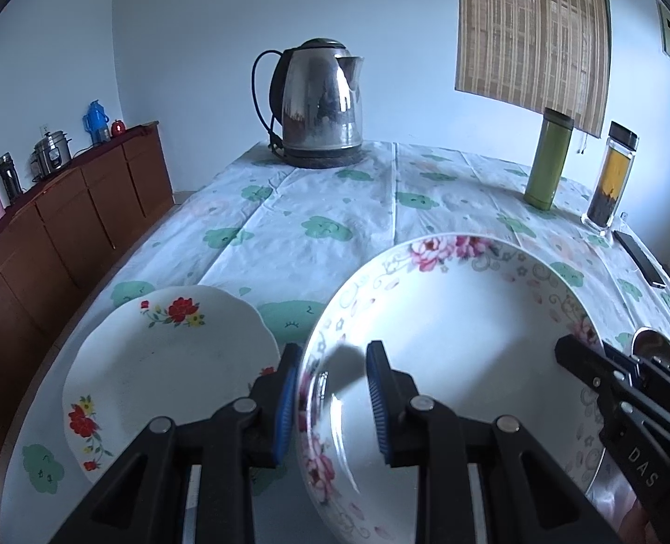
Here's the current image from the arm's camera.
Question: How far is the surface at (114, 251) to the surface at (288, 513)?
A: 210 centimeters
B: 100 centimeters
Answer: A

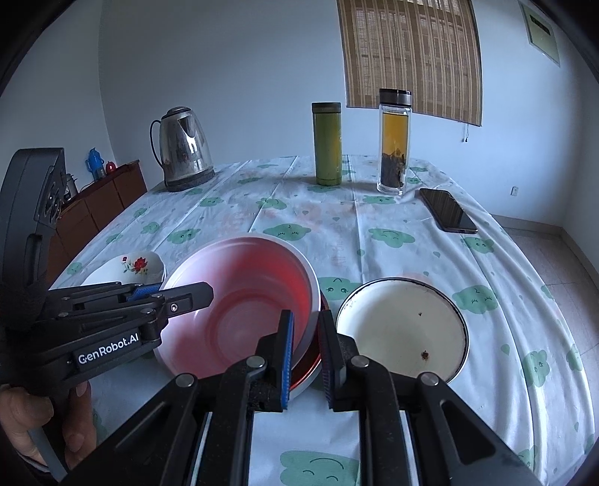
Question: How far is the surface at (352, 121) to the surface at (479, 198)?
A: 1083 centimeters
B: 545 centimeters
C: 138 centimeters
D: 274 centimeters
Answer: C

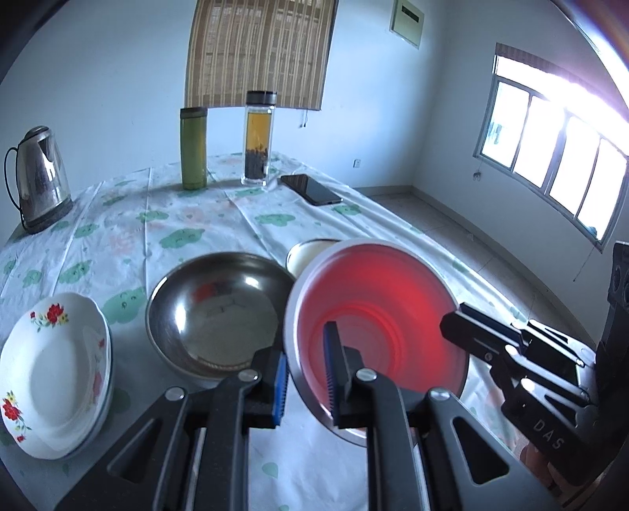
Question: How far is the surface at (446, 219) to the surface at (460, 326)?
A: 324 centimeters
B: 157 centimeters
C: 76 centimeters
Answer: A

